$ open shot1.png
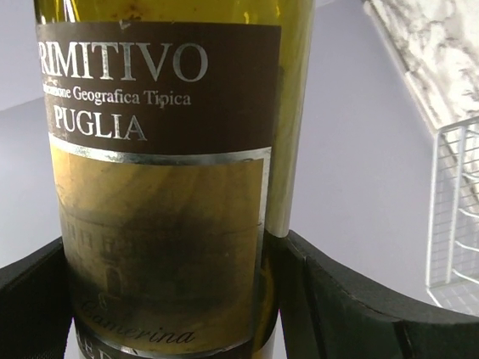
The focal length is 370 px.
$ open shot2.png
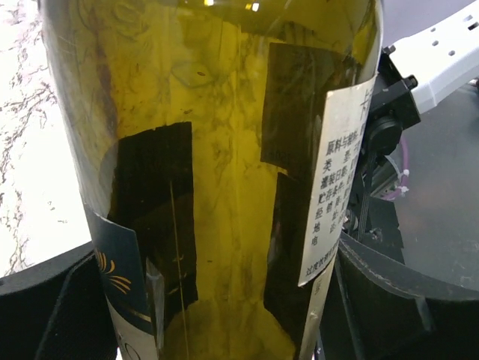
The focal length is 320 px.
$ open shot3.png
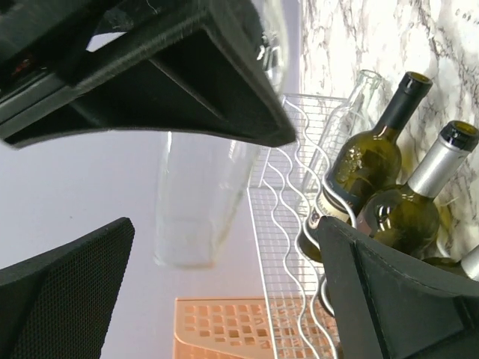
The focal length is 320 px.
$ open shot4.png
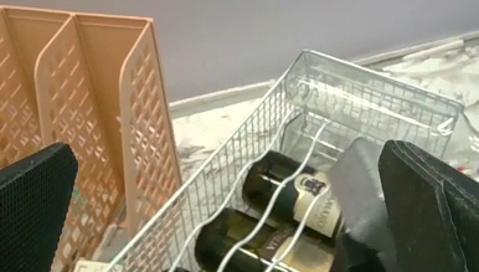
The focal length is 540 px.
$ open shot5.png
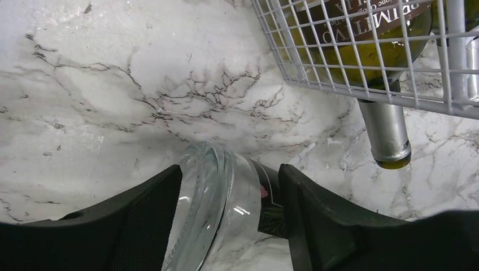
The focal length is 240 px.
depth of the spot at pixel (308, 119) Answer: 8.8 inches or so.
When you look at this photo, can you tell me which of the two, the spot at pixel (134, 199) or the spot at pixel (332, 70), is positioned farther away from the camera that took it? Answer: The spot at pixel (332, 70), I'd say.
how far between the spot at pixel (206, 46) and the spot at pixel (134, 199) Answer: 4.9 inches or so.
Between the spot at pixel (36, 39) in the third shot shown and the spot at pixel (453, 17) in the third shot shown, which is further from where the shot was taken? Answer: I'd go with the spot at pixel (453, 17) in the third shot shown.
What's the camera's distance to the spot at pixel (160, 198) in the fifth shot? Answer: 4.4 inches or so.
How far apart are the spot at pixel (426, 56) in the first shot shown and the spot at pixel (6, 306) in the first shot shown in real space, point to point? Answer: roughly 25.7 inches
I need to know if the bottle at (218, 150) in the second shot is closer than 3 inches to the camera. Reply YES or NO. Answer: YES
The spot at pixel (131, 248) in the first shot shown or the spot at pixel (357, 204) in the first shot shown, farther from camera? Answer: The spot at pixel (357, 204) in the first shot shown is further away.
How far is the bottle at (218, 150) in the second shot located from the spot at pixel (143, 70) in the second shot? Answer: Straight line: 0.8 inches.
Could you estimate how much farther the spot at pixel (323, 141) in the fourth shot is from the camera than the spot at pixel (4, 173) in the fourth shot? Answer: 20.9 inches more distance.
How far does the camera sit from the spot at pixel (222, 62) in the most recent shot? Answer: The depth is 7.2 inches.
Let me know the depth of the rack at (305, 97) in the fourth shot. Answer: I'd say 25.5 inches.
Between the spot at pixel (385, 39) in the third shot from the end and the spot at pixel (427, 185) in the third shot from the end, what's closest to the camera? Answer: Closer: the spot at pixel (427, 185) in the third shot from the end
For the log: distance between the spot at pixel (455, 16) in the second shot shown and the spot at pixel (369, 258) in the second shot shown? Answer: About 12.6 inches apart.
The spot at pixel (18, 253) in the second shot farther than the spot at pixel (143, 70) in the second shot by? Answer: By about 8.7 inches.
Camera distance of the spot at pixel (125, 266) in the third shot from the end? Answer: Depth: 5.6 inches.
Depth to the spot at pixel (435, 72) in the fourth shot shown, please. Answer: The camera is 33.7 inches from the spot at pixel (435, 72) in the fourth shot shown.
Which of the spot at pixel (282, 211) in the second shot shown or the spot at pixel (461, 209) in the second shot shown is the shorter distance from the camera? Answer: Pretty sure it's the spot at pixel (282, 211) in the second shot shown.
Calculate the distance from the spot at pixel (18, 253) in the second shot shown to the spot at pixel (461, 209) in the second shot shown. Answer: Estimated: 21.1 inches.
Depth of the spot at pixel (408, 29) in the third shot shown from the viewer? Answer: Around 16.2 inches.
